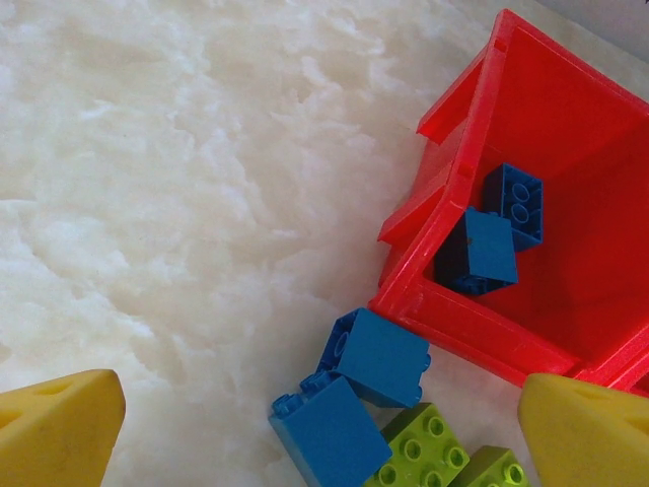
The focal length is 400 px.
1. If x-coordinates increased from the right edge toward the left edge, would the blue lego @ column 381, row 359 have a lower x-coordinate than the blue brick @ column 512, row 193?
no
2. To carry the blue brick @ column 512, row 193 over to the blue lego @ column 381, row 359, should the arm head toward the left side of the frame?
yes
